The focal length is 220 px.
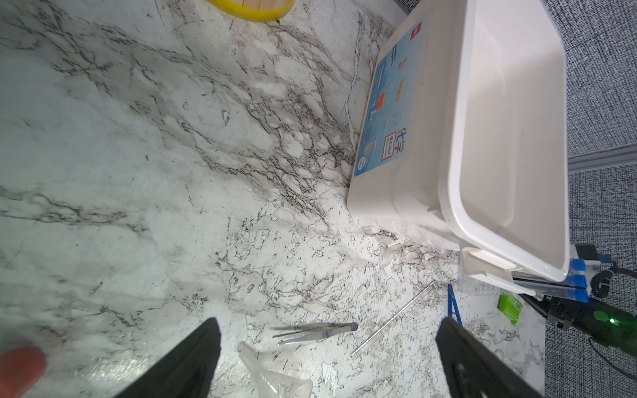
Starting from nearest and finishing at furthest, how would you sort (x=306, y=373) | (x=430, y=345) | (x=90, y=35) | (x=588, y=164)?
(x=90, y=35) < (x=306, y=373) < (x=430, y=345) < (x=588, y=164)

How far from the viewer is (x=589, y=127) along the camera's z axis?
0.604m

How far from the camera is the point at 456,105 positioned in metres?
0.169

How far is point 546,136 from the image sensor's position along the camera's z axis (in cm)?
30.4

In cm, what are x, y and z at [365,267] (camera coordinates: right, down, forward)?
(5.5, 8.7, 32.5)

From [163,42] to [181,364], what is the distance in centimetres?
27.9

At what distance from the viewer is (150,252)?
20.5 cm

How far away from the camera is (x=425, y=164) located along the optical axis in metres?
0.193

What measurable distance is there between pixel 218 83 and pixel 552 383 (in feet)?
3.283

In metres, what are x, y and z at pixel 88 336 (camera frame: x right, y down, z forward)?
(-0.196, 0.100, 0.181)

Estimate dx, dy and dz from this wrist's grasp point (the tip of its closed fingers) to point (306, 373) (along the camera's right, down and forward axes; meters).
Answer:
(-0.026, 0.139, 0.174)

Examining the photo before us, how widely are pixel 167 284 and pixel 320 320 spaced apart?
0.569 feet

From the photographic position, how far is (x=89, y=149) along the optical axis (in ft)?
0.626

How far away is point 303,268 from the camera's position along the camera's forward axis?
27.8cm

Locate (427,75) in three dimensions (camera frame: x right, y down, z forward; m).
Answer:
(0.101, -0.123, 0.226)

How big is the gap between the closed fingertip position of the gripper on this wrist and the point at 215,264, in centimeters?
17.9

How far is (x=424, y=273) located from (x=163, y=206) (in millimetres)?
385

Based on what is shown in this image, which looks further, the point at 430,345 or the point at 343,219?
the point at 430,345

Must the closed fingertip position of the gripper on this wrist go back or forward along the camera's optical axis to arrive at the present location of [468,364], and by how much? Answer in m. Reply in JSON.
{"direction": "back", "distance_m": 0.026}

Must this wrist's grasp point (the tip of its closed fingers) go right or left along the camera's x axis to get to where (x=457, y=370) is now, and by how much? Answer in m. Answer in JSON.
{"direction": "right", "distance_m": 0.045}

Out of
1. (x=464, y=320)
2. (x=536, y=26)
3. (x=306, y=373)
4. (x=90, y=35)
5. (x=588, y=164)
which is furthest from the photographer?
(x=588, y=164)

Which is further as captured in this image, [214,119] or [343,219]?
[343,219]

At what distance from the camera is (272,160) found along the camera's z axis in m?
0.270

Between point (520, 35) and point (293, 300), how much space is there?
46.3cm

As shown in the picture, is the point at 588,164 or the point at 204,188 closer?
the point at 204,188

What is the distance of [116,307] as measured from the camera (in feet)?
0.626

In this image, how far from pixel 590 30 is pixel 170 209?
2.463ft
